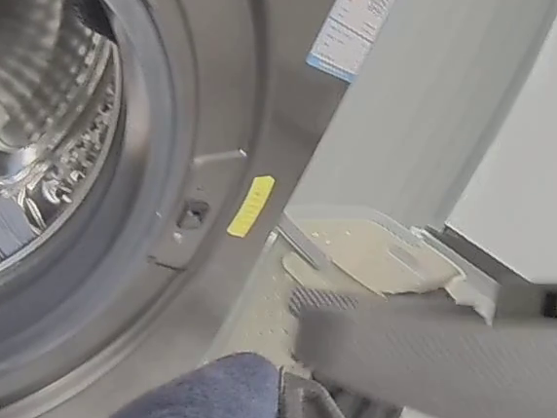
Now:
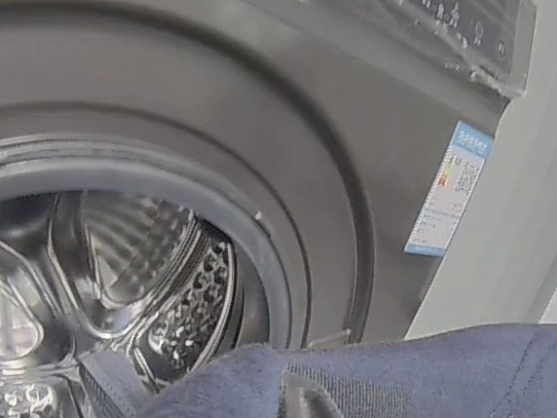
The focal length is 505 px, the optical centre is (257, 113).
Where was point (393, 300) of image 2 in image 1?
[292, 123]
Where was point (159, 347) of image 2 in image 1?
[52, 195]
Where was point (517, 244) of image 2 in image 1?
[432, 140]
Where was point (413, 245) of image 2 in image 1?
[316, 59]
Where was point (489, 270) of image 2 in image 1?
[402, 163]
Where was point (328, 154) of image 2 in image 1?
out of view
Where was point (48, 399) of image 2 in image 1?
out of view
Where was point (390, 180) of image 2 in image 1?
out of view
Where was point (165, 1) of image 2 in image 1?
out of view
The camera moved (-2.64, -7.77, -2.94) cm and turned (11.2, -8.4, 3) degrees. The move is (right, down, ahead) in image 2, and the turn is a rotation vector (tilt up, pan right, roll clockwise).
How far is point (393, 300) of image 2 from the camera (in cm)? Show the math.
In image 1: (292, 123)
Lens distortion: too large to triangulate
Estimated depth ≈ 39.8 cm
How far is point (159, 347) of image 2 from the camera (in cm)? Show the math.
In image 1: (52, 195)
Lens distortion: too large to triangulate
Estimated depth ≈ 59.0 cm
